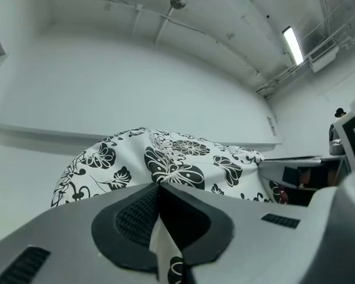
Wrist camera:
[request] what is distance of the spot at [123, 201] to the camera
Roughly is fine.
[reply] 71 millimetres.
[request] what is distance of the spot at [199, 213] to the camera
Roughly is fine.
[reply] 69 millimetres.
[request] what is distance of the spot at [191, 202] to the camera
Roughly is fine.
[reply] 78 millimetres.
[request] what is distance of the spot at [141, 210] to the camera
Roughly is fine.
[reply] 78 millimetres.
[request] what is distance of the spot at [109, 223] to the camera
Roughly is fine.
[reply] 48 millimetres.
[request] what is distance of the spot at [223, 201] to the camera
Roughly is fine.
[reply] 79 millimetres.
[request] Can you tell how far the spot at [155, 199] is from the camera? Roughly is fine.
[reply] 97 millimetres.
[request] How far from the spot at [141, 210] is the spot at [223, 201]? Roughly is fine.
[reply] 59 millimetres.
